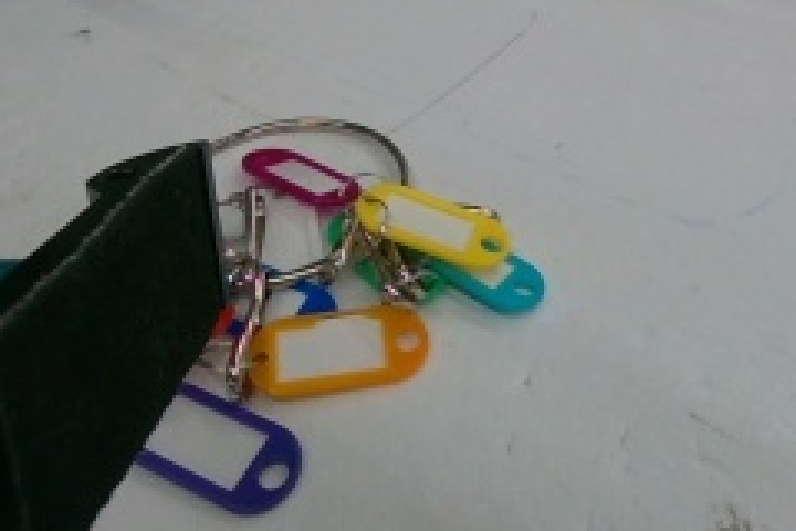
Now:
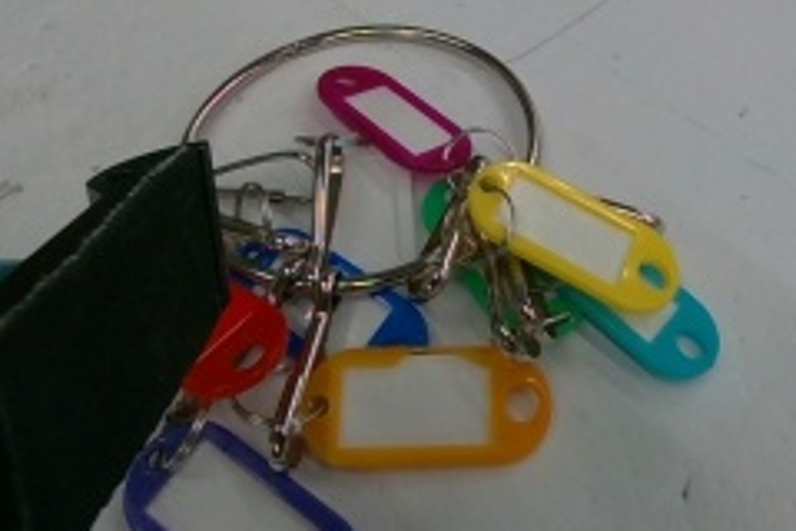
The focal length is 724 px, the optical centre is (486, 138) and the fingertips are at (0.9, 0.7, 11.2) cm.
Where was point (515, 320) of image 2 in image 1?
[394, 280]
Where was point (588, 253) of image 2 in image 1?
[444, 235]
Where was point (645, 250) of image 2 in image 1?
[485, 231]
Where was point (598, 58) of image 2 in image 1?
[452, 124]
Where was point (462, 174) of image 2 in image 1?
[353, 203]
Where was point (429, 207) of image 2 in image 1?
[332, 232]
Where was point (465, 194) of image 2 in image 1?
[355, 210]
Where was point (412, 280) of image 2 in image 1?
[321, 269]
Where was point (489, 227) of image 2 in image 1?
[372, 224]
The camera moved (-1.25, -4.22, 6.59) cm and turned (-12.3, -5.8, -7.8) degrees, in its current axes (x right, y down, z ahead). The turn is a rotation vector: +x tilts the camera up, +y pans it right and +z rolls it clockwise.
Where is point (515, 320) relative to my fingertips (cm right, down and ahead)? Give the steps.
Match in image 1: (394, 280)
Lens distortion: small
With the camera's turn undone = (394, 280) rotated by (12.3, 5.8, 7.8) degrees = (461, 114)
Parallax in y = 114 - 320 = -206 px
Pixels from centre = 114 - 138 = -24 px
Depth = (focal length * move down - pixels from centre * move ahead) / parallax = (724 * (-4.22) - (-24) * 6.59) / (-206) = (-3055.28 - (-158.16)) / (-206) = -2897.12 / (-206) = 14.1 cm
Right of the camera = (x - centre x) * depth / focal length = (515 - 486) * 14.1 / 724 = 0.6 cm
Down from the camera = (y - centre y) * depth / focal length = (320 - 138) * 14.1 / 724 = 3.5 cm
Offset = (right, down, depth) - fingertips = (0.6, 3.5, 14.1) - (0.9, 0.7, 11.2) = (-0.3, 2.8, 2.9) cm
Would the fingertips close on that exact spot? no
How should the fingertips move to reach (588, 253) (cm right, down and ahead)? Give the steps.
Match in image 1: (444, 235)
Lens distortion: small
With the camera's turn undone = (444, 235) rotated by (12.3, 5.8, 7.8) degrees = (515, 78)
Parallax in y = 78 - 253 = -175 px
Pixels from centre = 78 - 138 = -60 px
Depth = (focal length * move down - pixels from centre * move ahead) / parallax = (724 * (-4.22) - (-60) * 6.59) / (-175) = (-3055.28 - (-395.4)) / (-175) = -2659.88 / (-175) = 15.2 cm
Right of the camera = (x - centre x) * depth / focal length = (588 - 486) * 15.2 / 724 = 2.1 cm
Down from the camera = (y - centre y) * depth / focal length = (253 - 138) * 15.2 / 724 = 2.4 cm
Offset = (right, down, depth) - fingertips = (2.1, 2.4, 15.2) - (0.9, 0.7, 11.2) = (1.2, 1.7, 4.0) cm
Would the fingertips close on that exact spot? no
